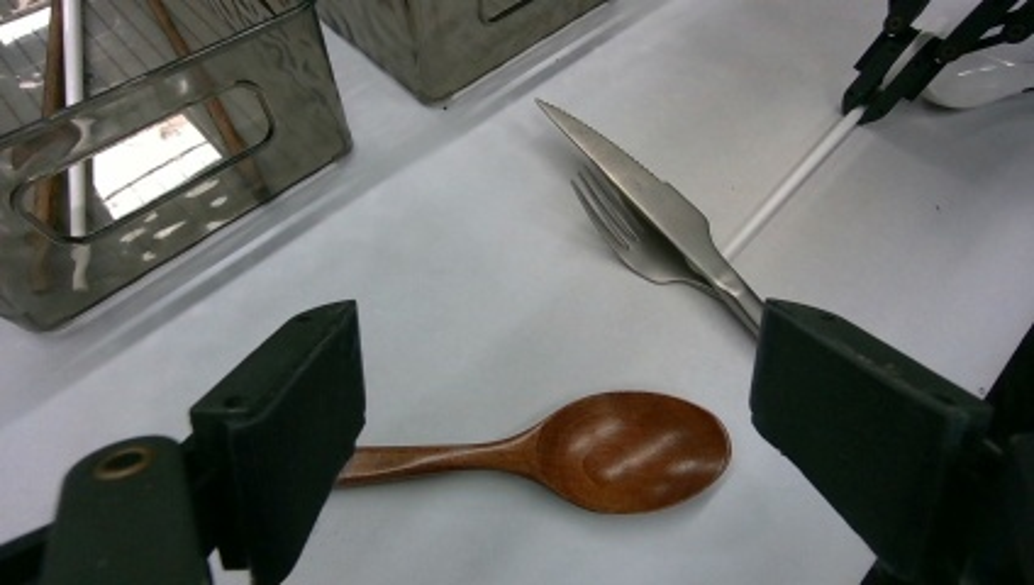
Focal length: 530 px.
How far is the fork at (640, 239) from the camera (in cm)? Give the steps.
True span ≈ 2.1 cm
Opposite edges: (621, 261), (653, 227)
Span in the image = sqrt((653 - 621)^2 + (261 - 227)^2) = 47 px
Distance = focal length * true span / span in the image = 530 * 2.1 / 47 = 23.7 cm
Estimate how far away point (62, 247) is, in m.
0.184
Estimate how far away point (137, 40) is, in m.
0.282
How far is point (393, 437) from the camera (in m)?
0.194
